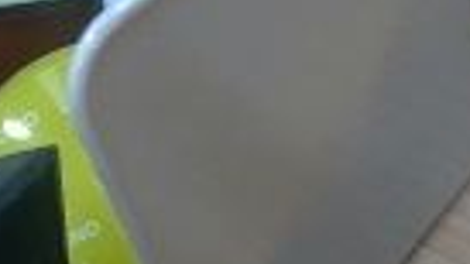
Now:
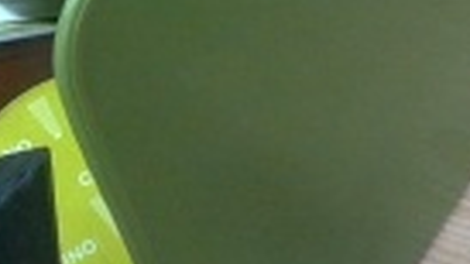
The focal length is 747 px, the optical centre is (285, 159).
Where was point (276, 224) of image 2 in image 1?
out of view
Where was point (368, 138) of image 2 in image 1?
out of view
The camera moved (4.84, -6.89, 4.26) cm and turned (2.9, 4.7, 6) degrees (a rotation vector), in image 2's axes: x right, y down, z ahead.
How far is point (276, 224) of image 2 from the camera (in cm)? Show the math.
Match in image 1: out of view, so can't triangulate
Depth ≈ 13.2 cm
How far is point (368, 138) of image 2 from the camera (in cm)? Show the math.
Match in image 1: out of view, so can't triangulate
Depth ≈ 15.1 cm
